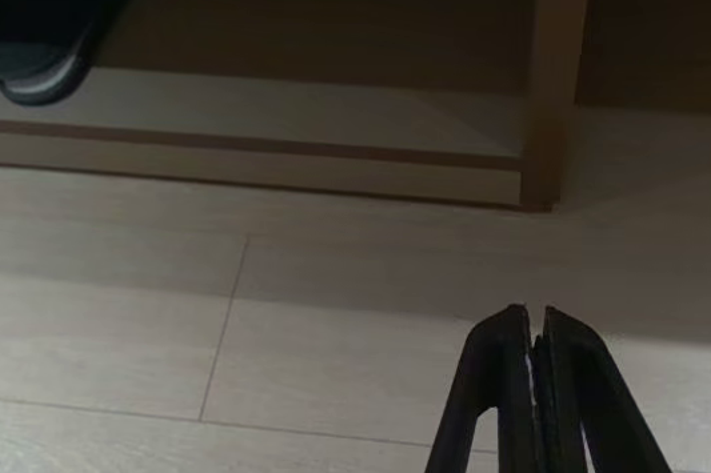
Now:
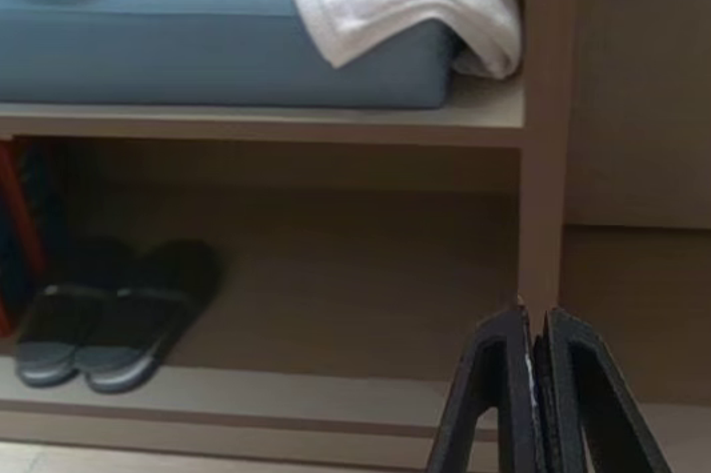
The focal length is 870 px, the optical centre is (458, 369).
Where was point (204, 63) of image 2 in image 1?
out of view
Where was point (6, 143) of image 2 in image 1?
out of view
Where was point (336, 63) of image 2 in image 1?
out of view
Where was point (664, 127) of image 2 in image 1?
out of view
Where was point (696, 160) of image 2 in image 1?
out of view
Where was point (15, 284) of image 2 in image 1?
out of view
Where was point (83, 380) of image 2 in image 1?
out of view
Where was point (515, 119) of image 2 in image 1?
out of view
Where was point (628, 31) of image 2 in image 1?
out of view
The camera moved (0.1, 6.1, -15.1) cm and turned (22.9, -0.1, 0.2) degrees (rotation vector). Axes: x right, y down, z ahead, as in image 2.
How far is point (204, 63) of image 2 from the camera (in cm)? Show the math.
Match in image 1: out of view, so can't triangulate
Depth by eye ≈ 73.3 cm
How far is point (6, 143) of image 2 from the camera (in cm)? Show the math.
Match in image 1: out of view, so can't triangulate
Depth by eye ≈ 106.4 cm
